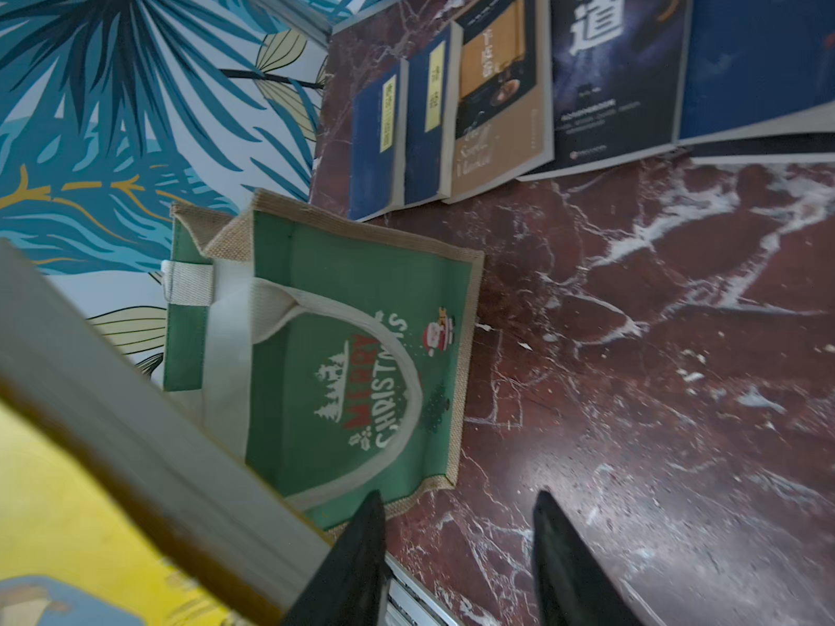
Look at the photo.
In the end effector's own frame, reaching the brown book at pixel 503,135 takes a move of 5 cm to the right, 7 cm up and 33 cm forward.
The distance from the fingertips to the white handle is 19 cm.
